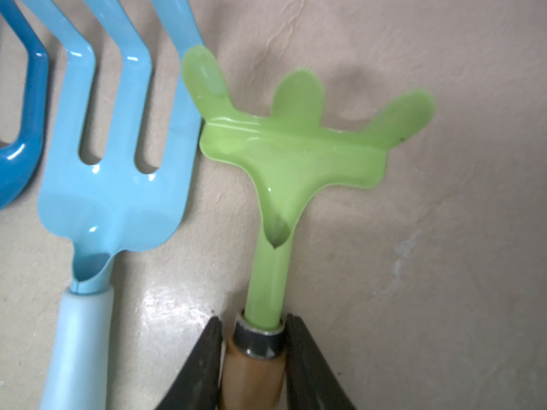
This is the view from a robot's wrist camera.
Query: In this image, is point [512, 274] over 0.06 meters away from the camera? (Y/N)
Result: Y.
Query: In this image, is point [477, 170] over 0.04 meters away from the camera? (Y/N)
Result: Y.
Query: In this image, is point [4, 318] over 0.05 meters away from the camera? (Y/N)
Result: Y.
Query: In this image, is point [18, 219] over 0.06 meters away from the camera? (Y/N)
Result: Y.
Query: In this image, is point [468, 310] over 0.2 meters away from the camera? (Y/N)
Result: N.
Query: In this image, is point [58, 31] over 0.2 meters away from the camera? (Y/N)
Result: N.
